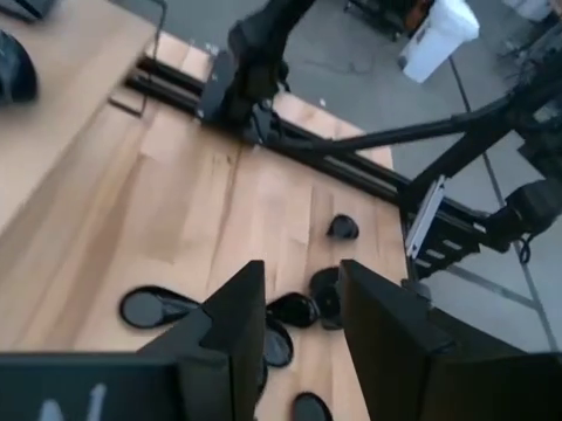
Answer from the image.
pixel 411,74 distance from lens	344 centimetres.
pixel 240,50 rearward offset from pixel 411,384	46 centimetres.
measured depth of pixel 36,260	39 centimetres.
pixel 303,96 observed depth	243 centimetres.
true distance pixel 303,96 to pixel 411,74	152 centimetres.
